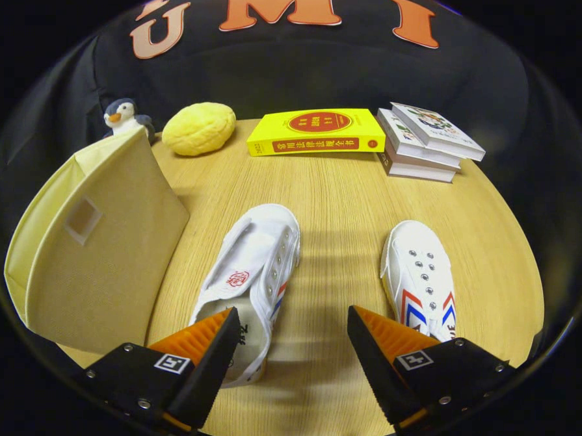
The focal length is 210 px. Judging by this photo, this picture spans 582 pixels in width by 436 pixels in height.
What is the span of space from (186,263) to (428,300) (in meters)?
0.28

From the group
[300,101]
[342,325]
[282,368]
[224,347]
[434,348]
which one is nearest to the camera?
[434,348]

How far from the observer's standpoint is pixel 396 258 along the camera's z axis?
0.640 feet

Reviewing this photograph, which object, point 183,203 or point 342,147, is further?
point 342,147

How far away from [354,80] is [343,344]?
0.70 meters

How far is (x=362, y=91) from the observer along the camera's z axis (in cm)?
50.7

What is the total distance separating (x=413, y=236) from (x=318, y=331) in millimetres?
158

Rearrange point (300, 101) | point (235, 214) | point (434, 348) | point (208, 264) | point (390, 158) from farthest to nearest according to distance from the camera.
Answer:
point (300, 101)
point (390, 158)
point (235, 214)
point (208, 264)
point (434, 348)

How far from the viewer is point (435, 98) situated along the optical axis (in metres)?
0.45

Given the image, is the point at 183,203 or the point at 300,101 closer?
the point at 183,203

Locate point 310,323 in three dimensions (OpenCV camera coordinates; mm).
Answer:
(20, 122, 191)

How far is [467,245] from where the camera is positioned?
9.69 inches

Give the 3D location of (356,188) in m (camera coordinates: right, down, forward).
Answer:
(0.109, -0.056, 0.340)

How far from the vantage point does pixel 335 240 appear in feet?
0.89

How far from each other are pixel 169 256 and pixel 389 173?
0.39 metres

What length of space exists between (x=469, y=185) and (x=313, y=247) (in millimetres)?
402

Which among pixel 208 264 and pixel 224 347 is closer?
pixel 224 347

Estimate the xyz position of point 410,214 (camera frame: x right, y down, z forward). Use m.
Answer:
(0.186, -0.007, 0.296)

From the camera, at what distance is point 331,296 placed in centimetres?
21.4

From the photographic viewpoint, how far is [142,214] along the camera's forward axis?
196 millimetres

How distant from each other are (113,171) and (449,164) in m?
0.53

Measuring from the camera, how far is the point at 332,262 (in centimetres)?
24.6

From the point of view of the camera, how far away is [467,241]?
251 millimetres
